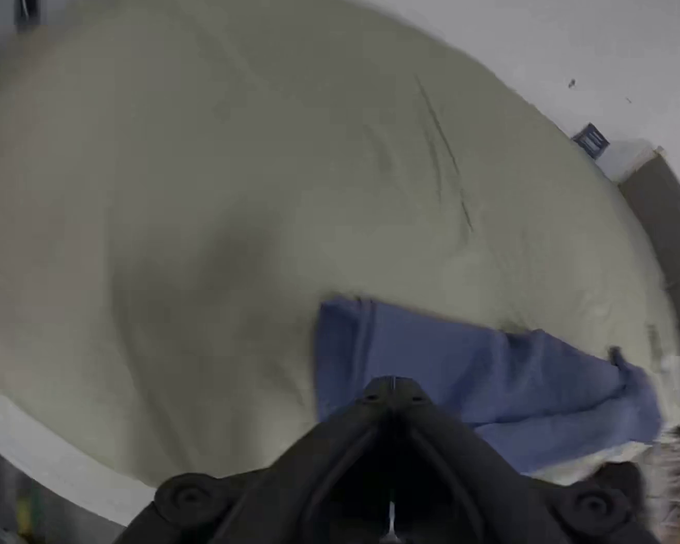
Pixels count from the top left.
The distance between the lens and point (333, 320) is 0.20m.
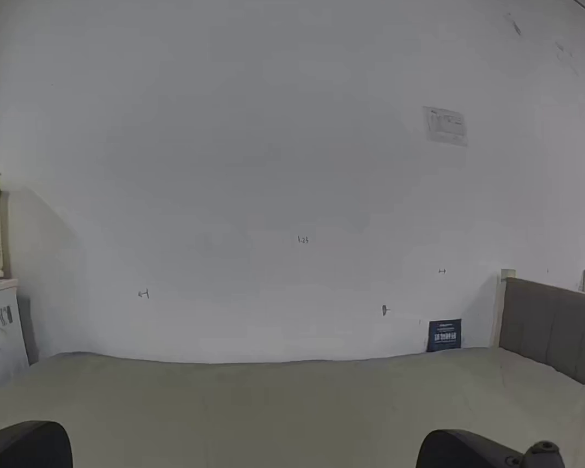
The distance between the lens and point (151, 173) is 1.13m.
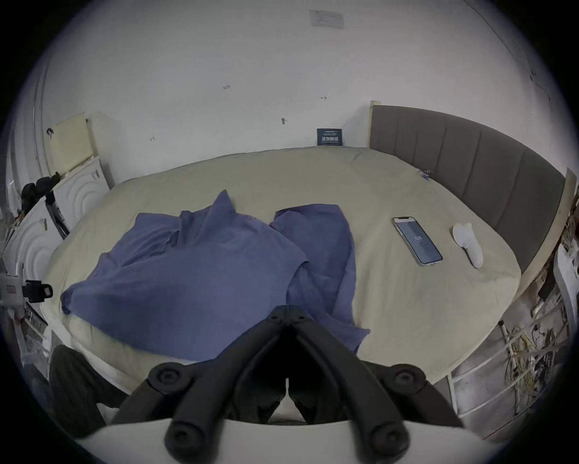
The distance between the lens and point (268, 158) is 0.83m.
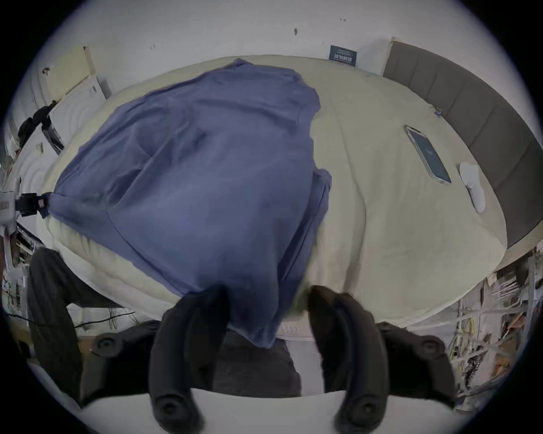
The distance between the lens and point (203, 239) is 0.13m.
